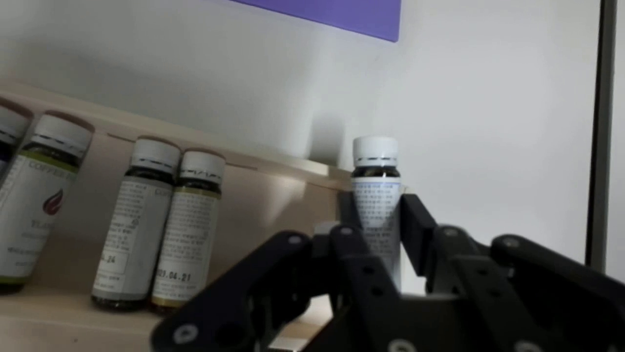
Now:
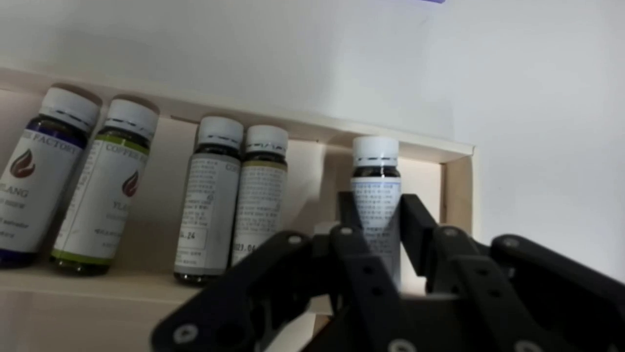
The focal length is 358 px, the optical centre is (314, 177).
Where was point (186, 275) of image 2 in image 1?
[103, 300]
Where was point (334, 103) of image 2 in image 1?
[278, 132]
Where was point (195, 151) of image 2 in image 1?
[126, 173]
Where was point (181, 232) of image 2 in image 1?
[103, 255]
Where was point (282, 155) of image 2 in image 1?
[216, 183]
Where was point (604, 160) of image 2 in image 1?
[533, 205]
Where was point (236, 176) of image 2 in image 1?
[167, 201]
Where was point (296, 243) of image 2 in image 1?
on the gripper
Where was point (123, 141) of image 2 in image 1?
[48, 158]
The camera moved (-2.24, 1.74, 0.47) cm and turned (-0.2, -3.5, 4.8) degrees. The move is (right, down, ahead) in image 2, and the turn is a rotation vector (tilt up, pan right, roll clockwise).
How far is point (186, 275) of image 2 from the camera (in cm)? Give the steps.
In image 1: (103, 300)
Lens distortion: small
With the camera's turn undone = (103, 300) rotated by (0.2, 3.5, -4.8) degrees = (142, 310)
Disparity in x = 142 - 186 = -44 px
Pixels from centre = 142 - 314 = -172 px
Depth = (focal length * move right - pixels from centre * move ahead) / disparity = (358 * (-2.24) - (-172) * 0.47) / (-44) = (-801.92 - (-80.84)) / (-44) = -721.08 / (-44) = 16.4 cm
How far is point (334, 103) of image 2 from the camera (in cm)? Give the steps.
In image 1: (278, 132)
Lens distortion: small
With the camera's turn undone = (278, 132) rotated by (0.2, 3.5, -4.8) degrees = (296, 133)
Disparity in x = 296 - 334 = -38 px
Pixels from centre = 296 - 314 = -18 px
Depth = (focal length * move right - pixels from centre * move ahead) / disparity = (358 * (-2.24) - (-18) * 0.47) / (-38) = (-801.92 - (-8.46)) / (-38) = -793.46 / (-38) = 20.9 cm
